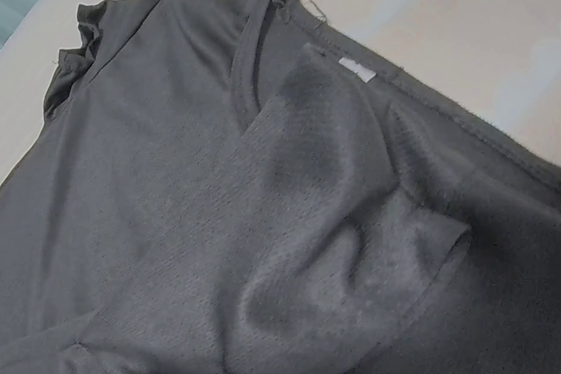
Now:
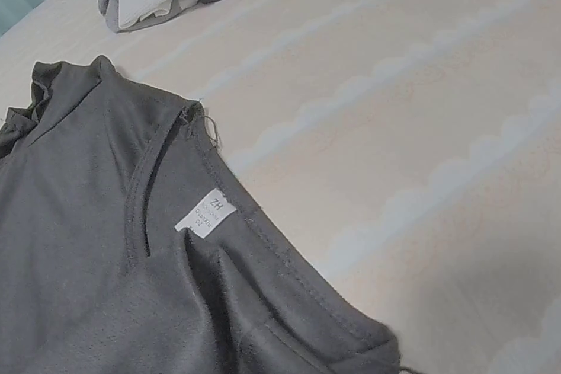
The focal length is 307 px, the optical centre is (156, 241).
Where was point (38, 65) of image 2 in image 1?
[81, 8]
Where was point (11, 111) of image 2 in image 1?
[63, 53]
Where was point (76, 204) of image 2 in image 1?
[163, 117]
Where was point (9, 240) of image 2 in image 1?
[85, 178]
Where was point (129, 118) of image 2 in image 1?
[211, 15]
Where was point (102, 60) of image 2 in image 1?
out of view
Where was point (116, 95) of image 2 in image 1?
out of view
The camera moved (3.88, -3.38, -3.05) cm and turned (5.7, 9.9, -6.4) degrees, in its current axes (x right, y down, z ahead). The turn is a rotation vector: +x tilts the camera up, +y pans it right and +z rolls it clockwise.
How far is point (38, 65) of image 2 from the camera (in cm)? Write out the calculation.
Same point in image 1: (81, 8)
Lens distortion: too large to triangulate
Estimated depth ≈ 35.3 cm
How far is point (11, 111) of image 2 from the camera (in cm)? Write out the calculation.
Same point in image 1: (63, 53)
Lens distortion: too large to triangulate
Estimated depth ≈ 31.7 cm
